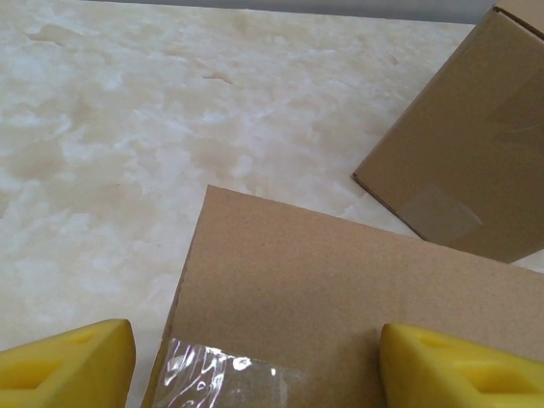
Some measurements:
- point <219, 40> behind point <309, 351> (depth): 28 cm
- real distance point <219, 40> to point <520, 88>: 27 cm
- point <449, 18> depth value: 57 cm
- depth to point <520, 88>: 22 cm
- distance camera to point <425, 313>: 10 cm
